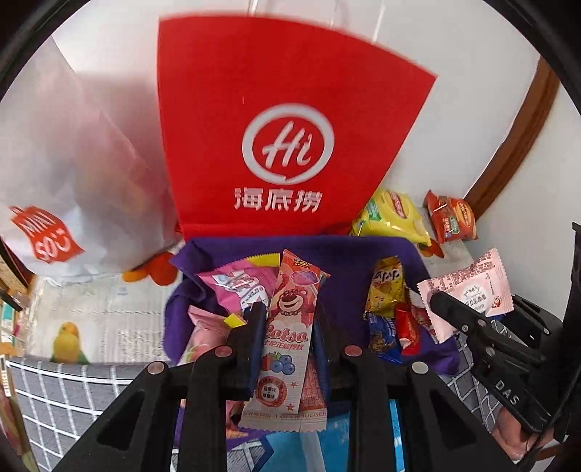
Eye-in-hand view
Identify whichever of the yellow snack pack seen at 387,291 and the purple cloth bag seen at 349,254 lies farther from the camera. the purple cloth bag
Identify whichever of the bright pink packet seen at 240,287 and the spot at pixel 196,251 lies farther from the camera. the spot at pixel 196,251
Identify whichever of the small red wrapper seen at 407,327 and the spot at pixel 274,65 lies farther from the camera. the small red wrapper seen at 407,327
Identify whichever of the long pink bear wrapper seen at 289,338 and the spot at pixel 382,300 lies farther from the camera. the spot at pixel 382,300
Identify whichever of the blue wrapper seen at 383,336 and the spot at pixel 468,318 lies farther from the camera. the blue wrapper seen at 383,336
Identify whichever of the spot at pixel 414,231 and the spot at pixel 181,238 lies farther from the camera. the spot at pixel 414,231
i need the depth for the spot at pixel 335,192
Give it in cm. about 23.7 cm
